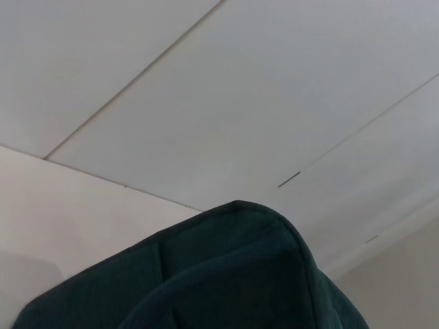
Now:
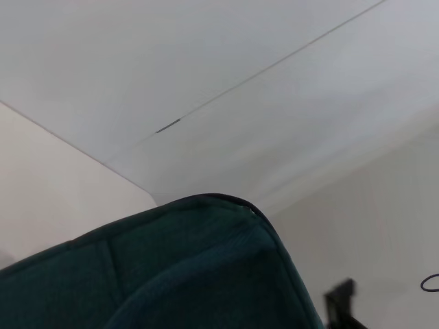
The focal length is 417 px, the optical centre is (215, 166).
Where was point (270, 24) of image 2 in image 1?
[386, 73]
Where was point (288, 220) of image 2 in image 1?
[428, 240]
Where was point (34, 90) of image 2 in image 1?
[170, 178]
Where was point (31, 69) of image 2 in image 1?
[167, 163]
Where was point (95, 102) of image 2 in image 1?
[220, 175]
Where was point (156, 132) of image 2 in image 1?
[278, 187]
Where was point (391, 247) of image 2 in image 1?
out of view
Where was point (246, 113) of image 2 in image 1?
[369, 153]
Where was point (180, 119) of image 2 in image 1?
[300, 172]
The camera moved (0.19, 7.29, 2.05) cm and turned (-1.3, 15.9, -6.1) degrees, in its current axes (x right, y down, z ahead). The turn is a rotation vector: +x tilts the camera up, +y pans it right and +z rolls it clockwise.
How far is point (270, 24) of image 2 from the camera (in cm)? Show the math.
In image 1: (386, 73)
Lens distortion: small
With the camera's turn undone = (386, 73) rotated by (1.3, -15.9, 6.1) degrees = (271, 82)
Parallax in y = 82 - 24 = 58 px
Pixels from centre = 82 - 166 = -84 px
Depth = (focal length × move down - pixels from centre × move ahead) / parallax = (417 × 7.29 - (-84) × 2.05) / 58 = (3039.93 - (-172.2)) / 58 = 3212.13 / 58 = 55.4 cm
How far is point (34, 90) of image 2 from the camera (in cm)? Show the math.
In image 1: (170, 178)
Lens distortion: small
With the camera's turn undone = (170, 178) rotated by (1.3, -15.9, 6.1) degrees = (46, 157)
Parallax in y = 157 - 90 = 67 px
Pixels from centre = 157 - 166 = -9 px
Depth = (focal length × move down - pixels from centre × move ahead) / parallax = (417 × 7.29 - (-9) × 2.05) / 67 = (3039.93 - (-18.45)) / 67 = 3058.38 / 67 = 45.6 cm
